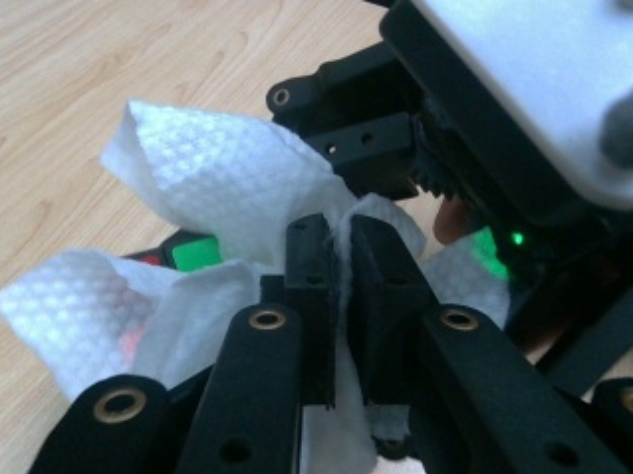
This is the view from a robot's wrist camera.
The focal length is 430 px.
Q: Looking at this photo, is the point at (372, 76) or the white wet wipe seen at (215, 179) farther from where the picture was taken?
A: the point at (372, 76)
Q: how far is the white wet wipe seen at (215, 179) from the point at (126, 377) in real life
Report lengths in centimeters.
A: approximately 4.4 centimeters
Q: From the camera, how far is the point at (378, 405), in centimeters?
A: approximately 8.6 centimeters
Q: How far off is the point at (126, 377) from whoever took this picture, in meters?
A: approximately 0.060 meters
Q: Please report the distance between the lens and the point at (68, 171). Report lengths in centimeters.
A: approximately 24.7 centimeters
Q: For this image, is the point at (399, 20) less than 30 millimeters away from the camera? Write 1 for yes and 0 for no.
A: 0
